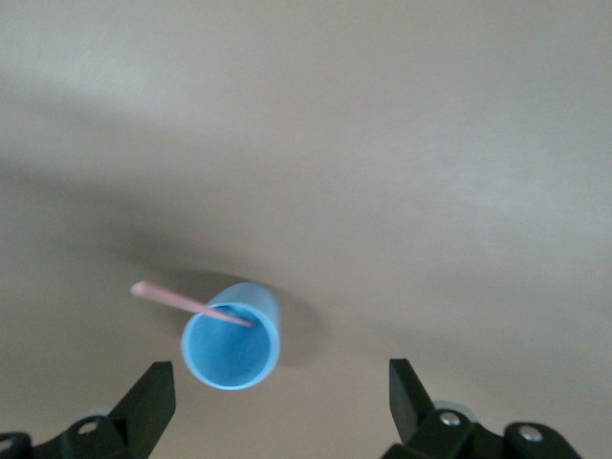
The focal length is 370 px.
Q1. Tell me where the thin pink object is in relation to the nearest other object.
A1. In the blue cup

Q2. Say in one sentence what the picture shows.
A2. The picture shows a blue cup holding a slim pink utensil-like object on a plain pale surface, with black gripper fingers at the bottom edge.

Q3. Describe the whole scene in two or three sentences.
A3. A light blue cup sits on a plain, pale greyish-beige surface, with a thin pink stick-like object resting in it and poking out over the rim. Soft shadows fall on the surface around the cup. The two black fingers of a gripper reach in from the bottom corners of the view.

Q4. Estimate the distance from the camera to the blue cup located at (232, 337). Use inches.
A4. 14.6 in

